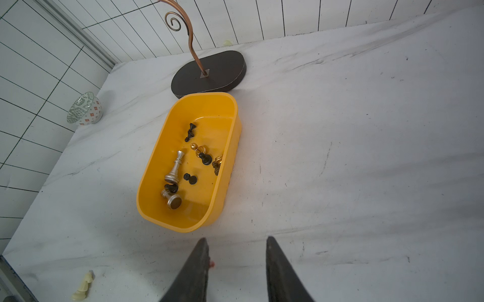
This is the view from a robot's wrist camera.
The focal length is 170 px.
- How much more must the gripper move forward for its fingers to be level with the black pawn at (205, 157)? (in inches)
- approximately 9.4 inches
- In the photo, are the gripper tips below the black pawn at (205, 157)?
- yes
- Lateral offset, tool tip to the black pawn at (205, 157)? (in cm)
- left: 6.3 centimetres
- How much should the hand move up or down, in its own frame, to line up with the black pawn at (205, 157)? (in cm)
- down: 7.8 centimetres
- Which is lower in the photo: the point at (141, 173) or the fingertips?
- the fingertips
